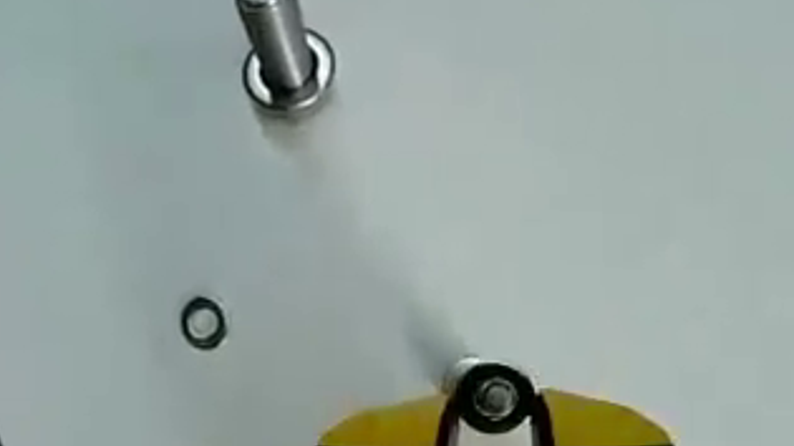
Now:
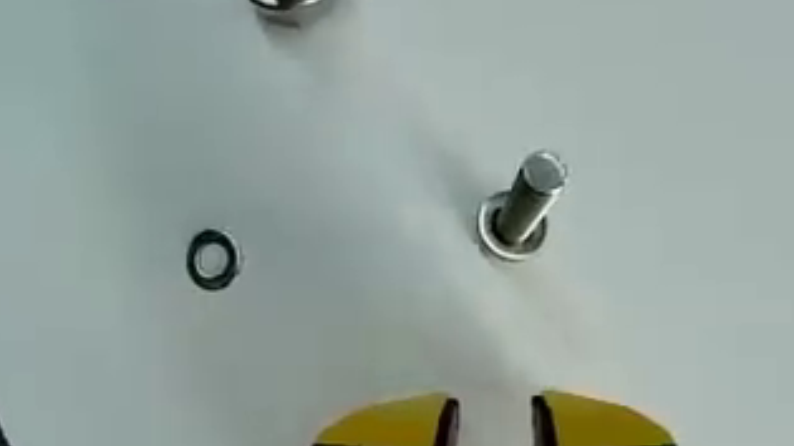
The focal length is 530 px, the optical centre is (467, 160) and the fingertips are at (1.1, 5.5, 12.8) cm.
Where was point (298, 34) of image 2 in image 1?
[292, 129]
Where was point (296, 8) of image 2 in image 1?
[291, 108]
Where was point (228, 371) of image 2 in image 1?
[213, 417]
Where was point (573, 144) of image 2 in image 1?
[540, 240]
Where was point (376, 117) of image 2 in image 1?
[356, 212]
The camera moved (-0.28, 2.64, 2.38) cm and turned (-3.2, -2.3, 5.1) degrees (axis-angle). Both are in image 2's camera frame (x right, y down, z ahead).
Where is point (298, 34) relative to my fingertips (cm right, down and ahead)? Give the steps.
Same point in image 1: (292, 129)
Lens distortion: too large to triangulate
Estimated depth ≈ 17.9 cm
Right of the camera ≈ -6.0 cm
Down from the camera ≈ -4.5 cm
From the fingertips = (right, down, depth) - fingertips = (-6.0, -4.5, 17.9) - (1.1, 5.5, 12.8) = (-7.1, -10.0, 5.1) cm
Is that point where the fingertips would close? no
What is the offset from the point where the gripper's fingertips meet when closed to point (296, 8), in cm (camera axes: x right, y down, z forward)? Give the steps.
Same point in image 1: (291, 108)
Lens distortion: too large to triangulate
Estimated depth ≈ 16.8 cm
Right of the camera ≈ -5.8 cm
Down from the camera ≈ -5.1 cm
From the fingertips = (right, down, depth) - fingertips = (-5.8, -5.1, 16.8) - (1.1, 5.5, 12.8) = (-6.9, -10.6, 4.0) cm
Is that point where the fingertips would close? no
